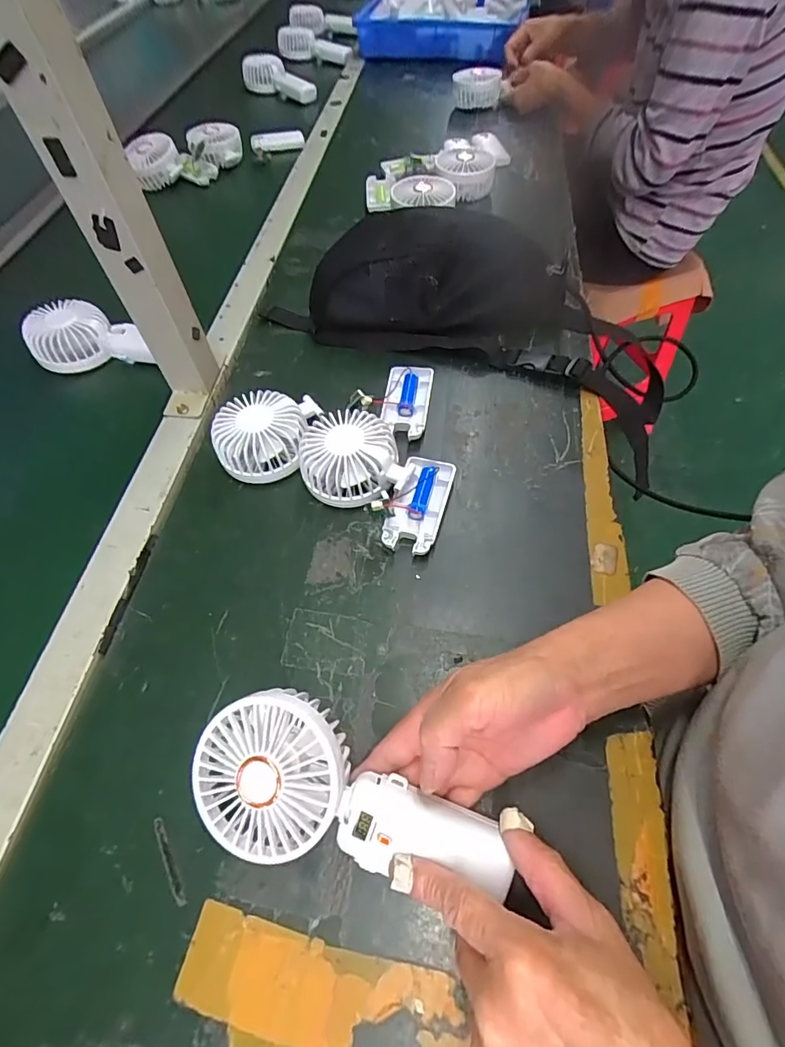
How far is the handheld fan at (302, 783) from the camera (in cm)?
26.2
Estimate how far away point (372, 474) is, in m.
0.389
